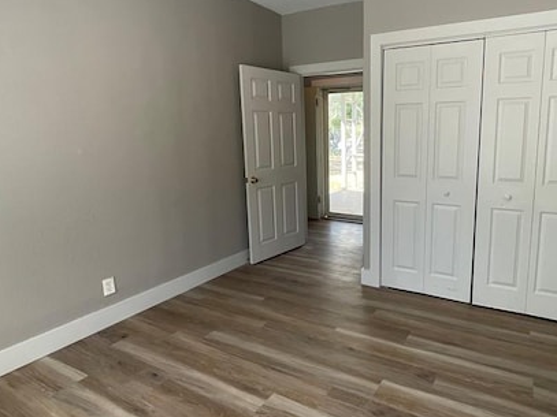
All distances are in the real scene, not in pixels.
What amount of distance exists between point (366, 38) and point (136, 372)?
2.74 meters

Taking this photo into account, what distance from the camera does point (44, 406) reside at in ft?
6.85

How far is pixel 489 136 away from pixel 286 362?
2008 millimetres

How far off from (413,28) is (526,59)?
0.81 m

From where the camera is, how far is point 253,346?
2.42 metres

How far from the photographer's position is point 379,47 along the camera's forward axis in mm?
2641

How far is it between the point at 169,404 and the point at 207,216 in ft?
5.69

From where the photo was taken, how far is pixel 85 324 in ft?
8.90

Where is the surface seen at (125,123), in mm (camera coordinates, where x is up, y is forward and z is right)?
(615, 2769, -1046)

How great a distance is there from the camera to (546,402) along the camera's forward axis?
164 centimetres

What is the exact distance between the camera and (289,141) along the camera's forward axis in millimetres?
4004

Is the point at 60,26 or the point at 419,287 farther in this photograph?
the point at 419,287

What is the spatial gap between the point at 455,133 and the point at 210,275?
97.1 inches

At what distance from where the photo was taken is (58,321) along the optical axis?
2.60m

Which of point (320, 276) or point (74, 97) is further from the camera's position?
point (320, 276)

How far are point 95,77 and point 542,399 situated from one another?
323 cm

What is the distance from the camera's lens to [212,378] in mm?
2156

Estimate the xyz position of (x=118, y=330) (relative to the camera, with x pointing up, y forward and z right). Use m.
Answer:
(-0.82, 2.78, -1.06)

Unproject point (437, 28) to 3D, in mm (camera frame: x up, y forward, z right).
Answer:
(1297, 2359, 1142)

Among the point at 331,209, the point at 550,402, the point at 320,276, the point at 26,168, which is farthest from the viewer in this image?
the point at 331,209

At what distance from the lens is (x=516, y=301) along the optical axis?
2422mm

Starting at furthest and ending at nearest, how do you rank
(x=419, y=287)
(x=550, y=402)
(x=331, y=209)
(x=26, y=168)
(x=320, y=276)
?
1. (x=331, y=209)
2. (x=320, y=276)
3. (x=419, y=287)
4. (x=26, y=168)
5. (x=550, y=402)

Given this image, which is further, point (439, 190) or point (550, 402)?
point (439, 190)
